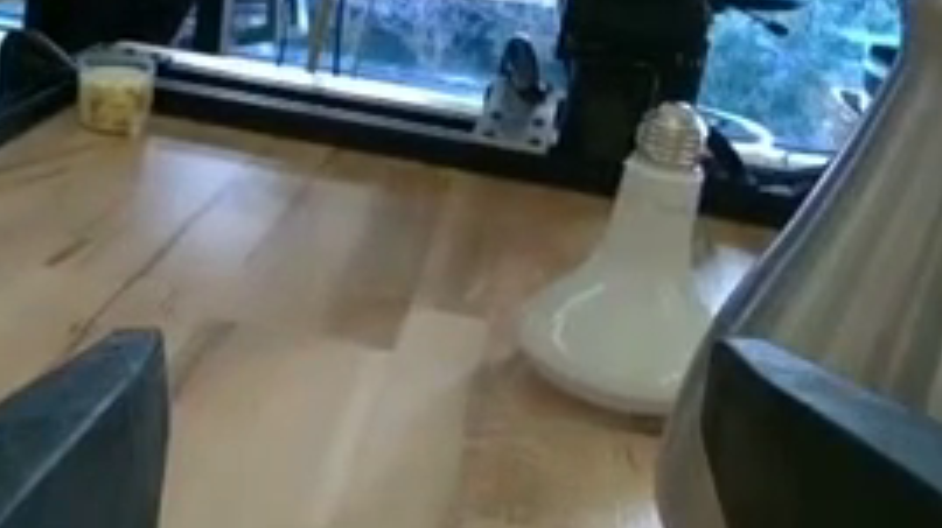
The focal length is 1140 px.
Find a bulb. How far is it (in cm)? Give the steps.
Location: (618, 319)
Opposite edges: (577, 397), (702, 147)
Apparent span = √((702 − 577)² + (397 − 147)²) = 280 px
True span ≈ 12.2 cm
Distance = focal length × true span ÷ apparent span = 1140 × 12.2 ÷ 280 = 49.7 cm
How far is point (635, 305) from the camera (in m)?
0.501
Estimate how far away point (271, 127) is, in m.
0.830
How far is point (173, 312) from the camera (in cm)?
55.1
